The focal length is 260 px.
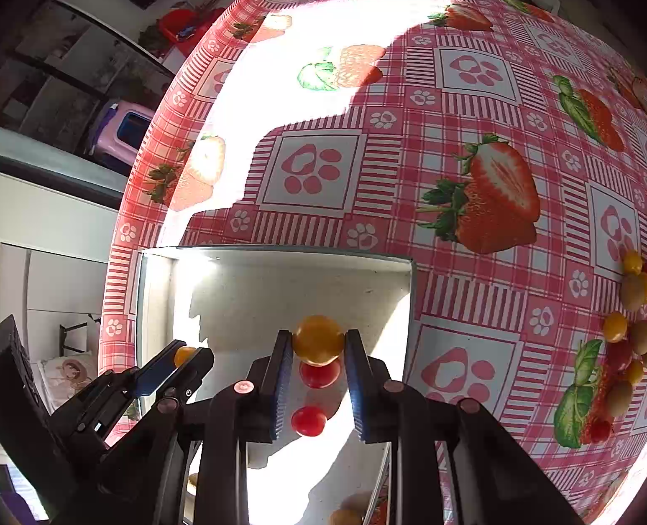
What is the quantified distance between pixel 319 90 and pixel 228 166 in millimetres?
108

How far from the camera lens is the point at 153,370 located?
5.60 inches

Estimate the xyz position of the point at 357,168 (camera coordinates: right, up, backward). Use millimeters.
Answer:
(24, 66, -170)

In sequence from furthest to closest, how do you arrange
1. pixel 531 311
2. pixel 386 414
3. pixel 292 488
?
pixel 292 488, pixel 531 311, pixel 386 414

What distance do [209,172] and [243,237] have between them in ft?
0.279

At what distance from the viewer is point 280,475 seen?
0.477ft

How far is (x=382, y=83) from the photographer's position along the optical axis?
0.174m

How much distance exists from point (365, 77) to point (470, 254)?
0.558 feet

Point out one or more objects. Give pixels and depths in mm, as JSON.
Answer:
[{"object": "tablecloth", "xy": [470, 281], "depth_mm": 133}]

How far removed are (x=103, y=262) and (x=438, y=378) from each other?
145.3cm

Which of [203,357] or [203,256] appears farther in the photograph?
[203,256]

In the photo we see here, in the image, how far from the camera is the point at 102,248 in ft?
3.060

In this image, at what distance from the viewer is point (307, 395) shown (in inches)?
5.92

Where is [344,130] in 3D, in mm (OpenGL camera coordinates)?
(17, 101, -178)

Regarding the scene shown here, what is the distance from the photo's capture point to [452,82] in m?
0.153

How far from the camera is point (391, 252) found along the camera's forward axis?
15.2cm

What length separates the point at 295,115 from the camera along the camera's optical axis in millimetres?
197

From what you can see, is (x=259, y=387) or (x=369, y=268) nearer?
(x=259, y=387)
